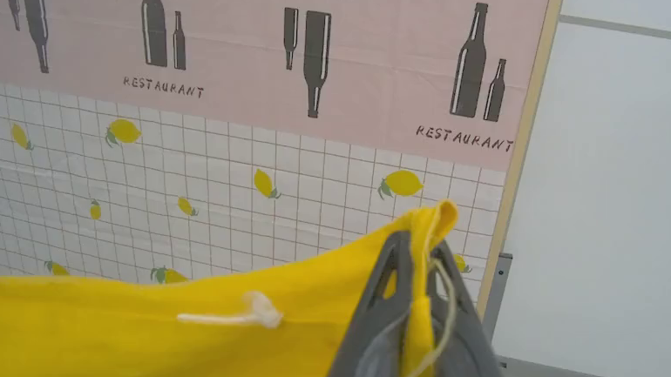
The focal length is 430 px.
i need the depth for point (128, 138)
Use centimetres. Estimated at 96.3 centimetres.
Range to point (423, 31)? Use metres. That's 0.716 metres.
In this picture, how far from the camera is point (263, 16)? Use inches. 31.2 inches or so.
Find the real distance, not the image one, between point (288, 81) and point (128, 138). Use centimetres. I'd say 38.4 centimetres.
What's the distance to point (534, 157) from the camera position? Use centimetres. Looks like 86.7 centimetres.
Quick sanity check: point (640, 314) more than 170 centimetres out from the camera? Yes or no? no
